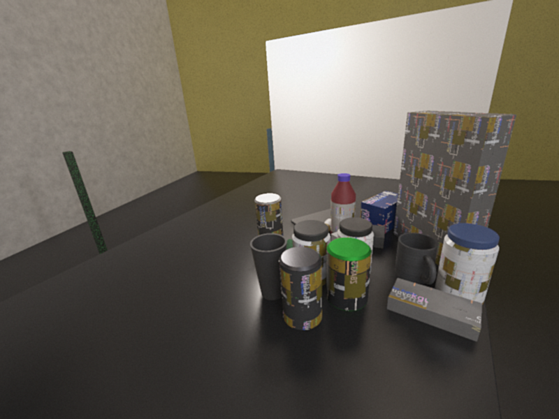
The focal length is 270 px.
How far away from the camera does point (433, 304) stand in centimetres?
44.2

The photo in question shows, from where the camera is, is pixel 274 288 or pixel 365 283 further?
pixel 274 288

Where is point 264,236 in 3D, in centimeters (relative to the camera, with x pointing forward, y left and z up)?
(52.1, 2.9, -5.1)

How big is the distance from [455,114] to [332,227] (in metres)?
0.358

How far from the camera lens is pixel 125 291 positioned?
566mm

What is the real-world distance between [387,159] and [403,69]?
334 millimetres

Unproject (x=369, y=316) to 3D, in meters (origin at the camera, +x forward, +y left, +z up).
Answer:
(0.463, -0.152, -0.181)

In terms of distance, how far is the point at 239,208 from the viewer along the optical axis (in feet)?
3.121

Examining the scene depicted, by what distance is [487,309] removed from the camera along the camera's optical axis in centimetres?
148.2

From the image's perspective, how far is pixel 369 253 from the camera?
1.464 feet

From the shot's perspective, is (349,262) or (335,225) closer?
(349,262)

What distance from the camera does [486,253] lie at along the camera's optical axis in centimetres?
41.8

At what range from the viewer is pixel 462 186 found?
19.41 inches

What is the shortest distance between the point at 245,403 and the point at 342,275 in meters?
0.224

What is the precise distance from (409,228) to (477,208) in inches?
6.88

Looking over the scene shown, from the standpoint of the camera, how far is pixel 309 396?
347mm
